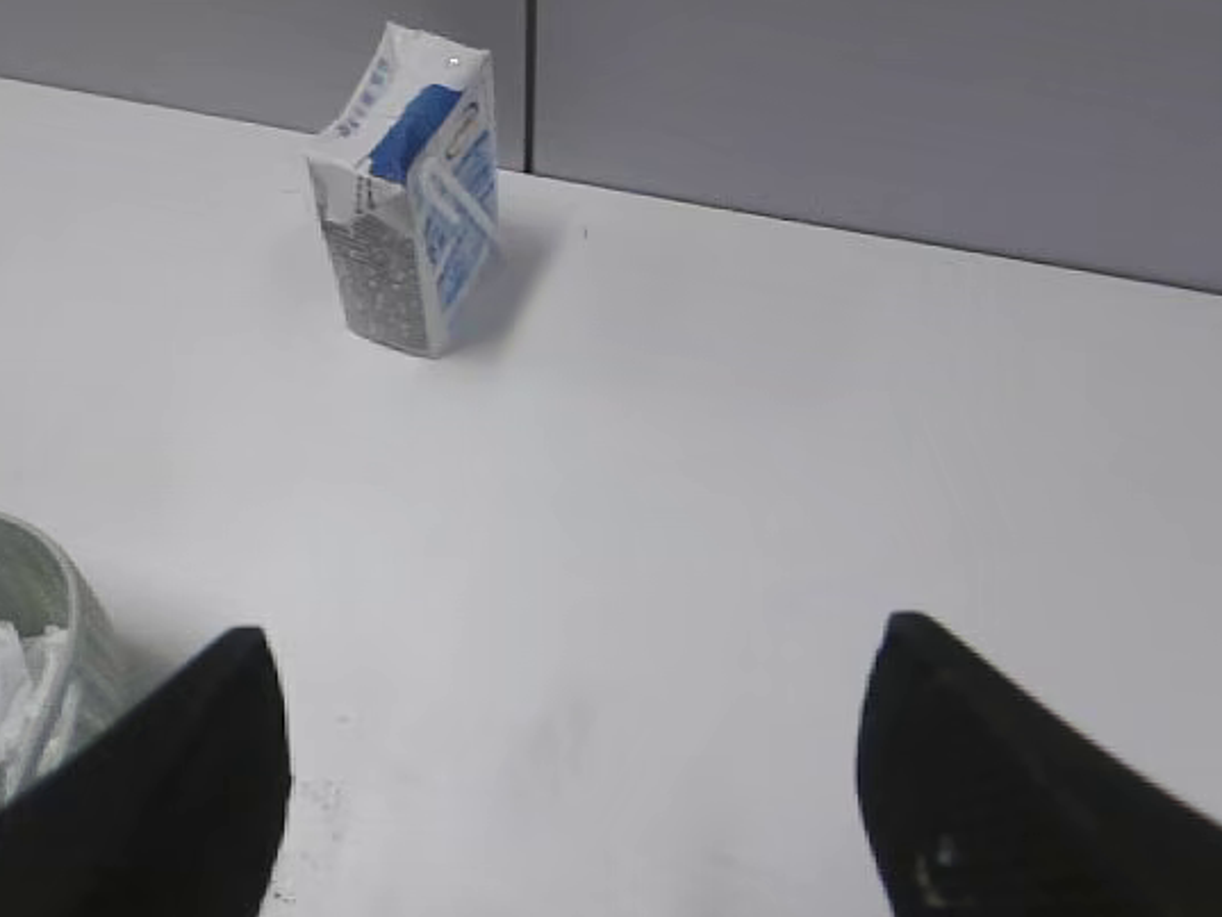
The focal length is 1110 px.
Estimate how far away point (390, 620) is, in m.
0.388
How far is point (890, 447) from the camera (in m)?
0.423
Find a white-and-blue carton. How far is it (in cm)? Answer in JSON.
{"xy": [413, 196], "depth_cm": 35.2}
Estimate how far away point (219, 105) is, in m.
0.472
